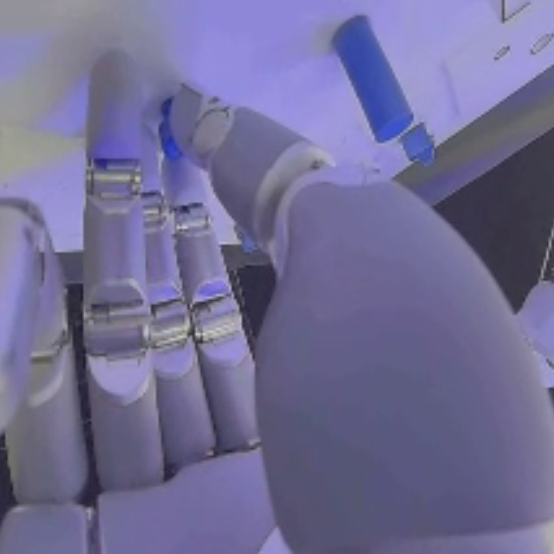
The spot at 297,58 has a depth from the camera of 14.2 centimetres.
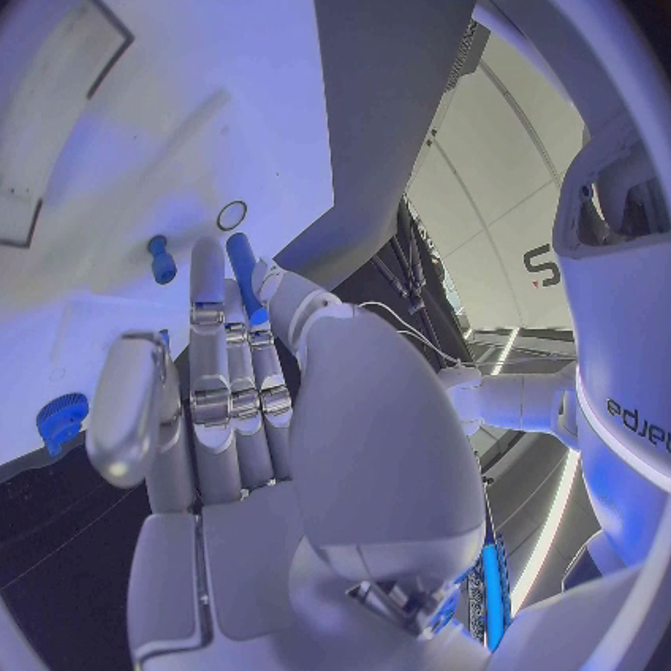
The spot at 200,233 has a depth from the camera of 11.4 centimetres.
